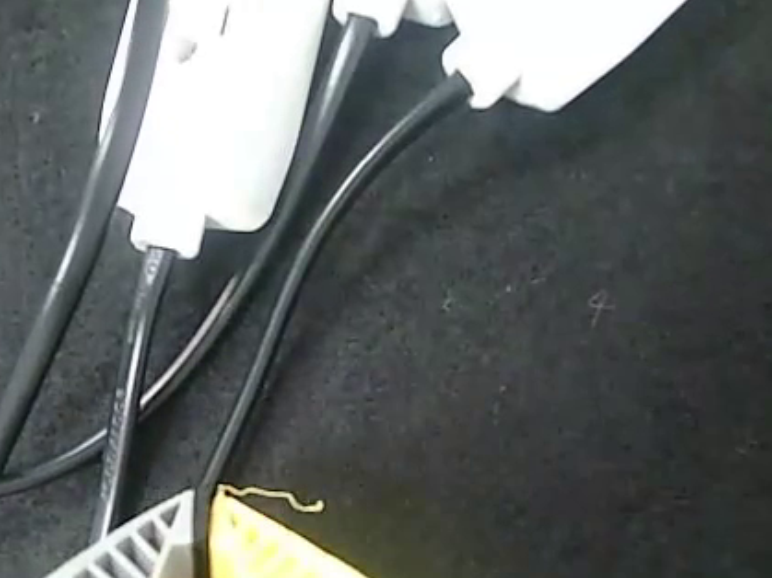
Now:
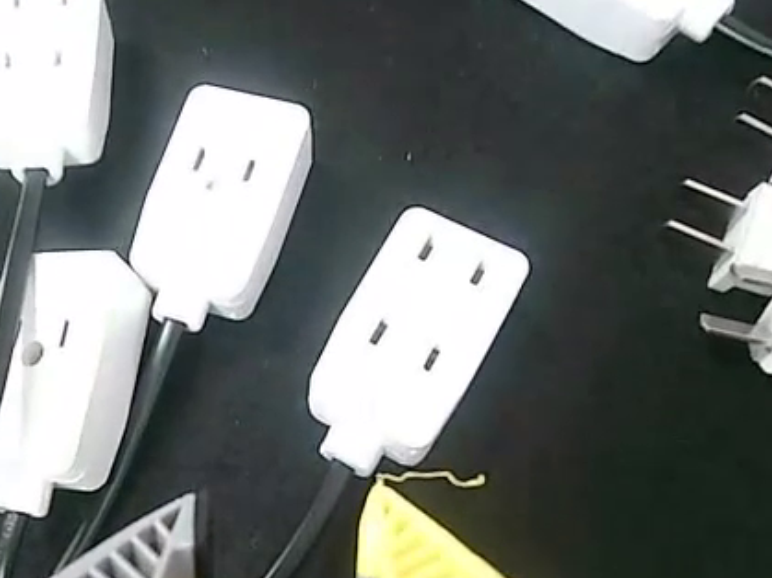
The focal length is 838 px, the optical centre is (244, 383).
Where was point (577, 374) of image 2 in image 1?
out of view
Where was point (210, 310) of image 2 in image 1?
[407, 12]
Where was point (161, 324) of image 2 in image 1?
[342, 27]
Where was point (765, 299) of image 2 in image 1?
out of view
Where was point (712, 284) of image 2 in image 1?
out of view
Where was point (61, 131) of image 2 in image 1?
out of view
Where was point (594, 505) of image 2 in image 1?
out of view
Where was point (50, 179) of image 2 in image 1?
out of view
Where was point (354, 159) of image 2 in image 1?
out of view
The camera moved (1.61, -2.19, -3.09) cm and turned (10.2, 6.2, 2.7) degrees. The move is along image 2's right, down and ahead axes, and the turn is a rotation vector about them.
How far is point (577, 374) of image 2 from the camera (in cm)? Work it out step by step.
Same point in image 1: out of view, so can't triangulate
Estimated depth ≈ 18.2 cm
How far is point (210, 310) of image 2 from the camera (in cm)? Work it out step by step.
Same point in image 1: (407, 12)
Lens distortion: small
Without the rotation = (407, 12) rotated by (-10.2, -6.2, -2.7) degrees = (295, 178)
Shift in y = 178 − 310 = -132 px
Pixels from centre = 178 − 383 = -205 px
Depth = (focal length × move down − pixels from centre × move ahead) / shift = (838 × (-2.19) − (-205) × (-3.09)) / (-132) = (-1835.22 − 633.45) / (-132) = -2468.67 / (-132) = 18.7 cm
